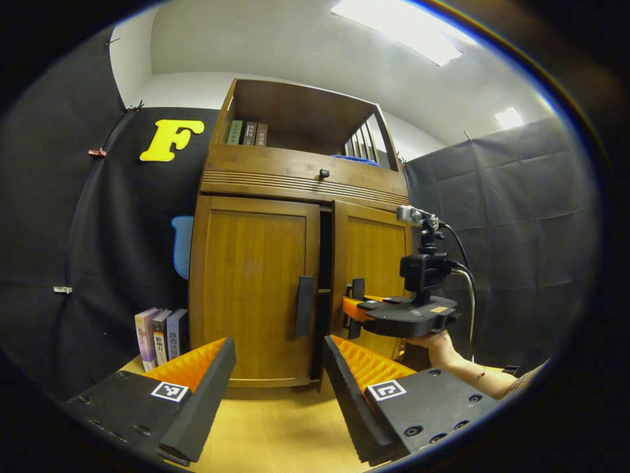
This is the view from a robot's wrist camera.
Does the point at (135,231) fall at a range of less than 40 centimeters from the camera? Nope.
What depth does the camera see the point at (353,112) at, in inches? ~30.9 inches.
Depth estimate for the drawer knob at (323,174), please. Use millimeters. ~485 millimeters.
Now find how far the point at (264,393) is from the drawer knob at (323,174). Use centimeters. ~67.7 centimeters.
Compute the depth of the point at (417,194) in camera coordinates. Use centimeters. ~139.3 centimeters.
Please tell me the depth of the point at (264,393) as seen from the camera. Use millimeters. ~412 millimeters.
